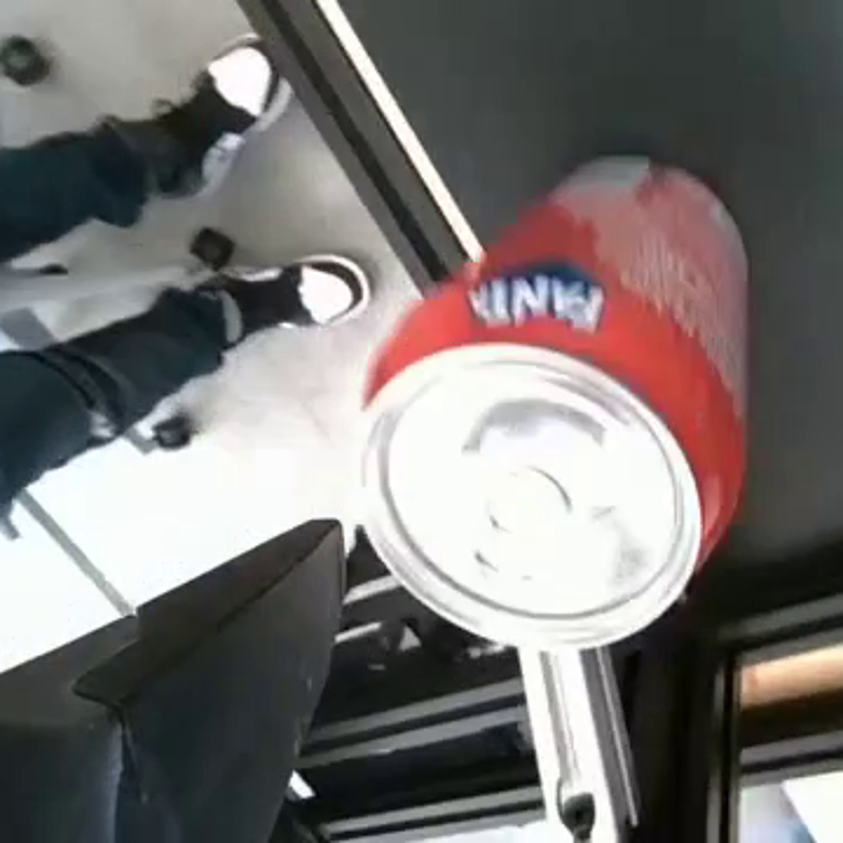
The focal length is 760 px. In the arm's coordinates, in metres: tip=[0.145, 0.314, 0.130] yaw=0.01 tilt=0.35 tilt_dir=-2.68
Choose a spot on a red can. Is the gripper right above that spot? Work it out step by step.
Red can: pixel (574, 401)
Going straight down, the gripper lands at: (610, 544)
Offset right in the image: about -0.007 m
Offset up in the image: about 0.022 m
Image right, in the arm's axes = (cos(yaw), sin(yaw)) = (cos(0.01), sin(0.01)) = (1.000, 0.010)
Image up, in the arm's axes = (-sin(yaw), cos(yaw)) = (-0.010, 1.000)
Move = offset right * image right + offset up * image up = -0.007 * (1.000, 0.010) + 0.022 * (-0.010, 1.000) = (-0.007, 0.022) m
New position = tip + move = (0.145, 0.314) + (-0.007, 0.022) = (0.138, 0.336) m
Distance to move = sqrt((-0.007)^2 + 0.022^2) = 0.023 m
Lined up (within 0.02 m)? 0.023 >= 0.02, so no
